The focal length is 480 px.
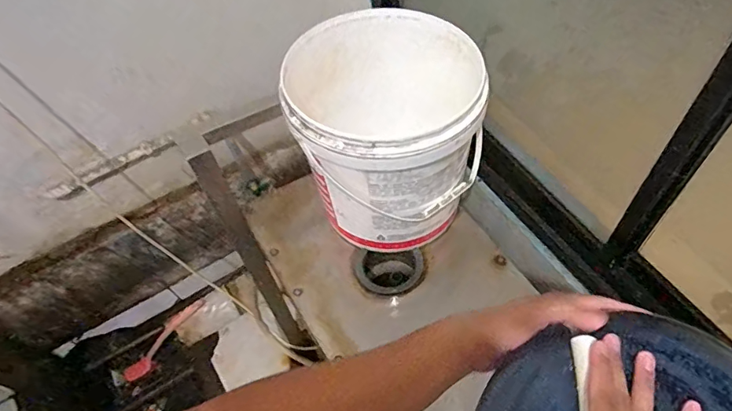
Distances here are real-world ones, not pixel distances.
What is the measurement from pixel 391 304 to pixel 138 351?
3.699 feet

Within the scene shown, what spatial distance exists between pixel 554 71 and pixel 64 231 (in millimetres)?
1206

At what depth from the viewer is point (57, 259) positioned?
132.2 centimetres

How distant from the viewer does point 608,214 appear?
0.712 metres

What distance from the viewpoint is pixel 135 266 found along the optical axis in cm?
146.0

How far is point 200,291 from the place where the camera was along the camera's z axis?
64.79 inches

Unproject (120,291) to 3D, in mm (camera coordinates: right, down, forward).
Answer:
(-699, 253, 1493)

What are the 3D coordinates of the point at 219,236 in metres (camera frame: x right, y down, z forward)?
(-0.439, 0.098, 1.549)

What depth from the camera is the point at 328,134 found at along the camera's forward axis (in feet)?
2.186

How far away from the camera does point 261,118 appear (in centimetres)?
84.7

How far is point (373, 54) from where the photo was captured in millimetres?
849

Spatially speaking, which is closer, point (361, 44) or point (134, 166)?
point (361, 44)

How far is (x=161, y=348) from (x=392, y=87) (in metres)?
1.255

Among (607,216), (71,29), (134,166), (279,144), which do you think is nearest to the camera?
(607,216)

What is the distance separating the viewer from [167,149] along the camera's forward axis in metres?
1.260

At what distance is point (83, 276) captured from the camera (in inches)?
54.72

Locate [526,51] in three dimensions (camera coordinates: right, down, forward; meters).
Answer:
(0.246, -0.235, 0.715)

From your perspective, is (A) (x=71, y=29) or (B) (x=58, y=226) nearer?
(A) (x=71, y=29)

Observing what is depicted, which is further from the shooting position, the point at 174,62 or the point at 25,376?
the point at 25,376

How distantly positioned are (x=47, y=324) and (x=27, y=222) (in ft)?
1.158

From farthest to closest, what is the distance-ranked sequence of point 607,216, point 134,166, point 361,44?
1. point 134,166
2. point 361,44
3. point 607,216

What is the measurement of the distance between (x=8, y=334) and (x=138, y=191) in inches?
19.98

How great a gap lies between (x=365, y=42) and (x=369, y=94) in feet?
0.311
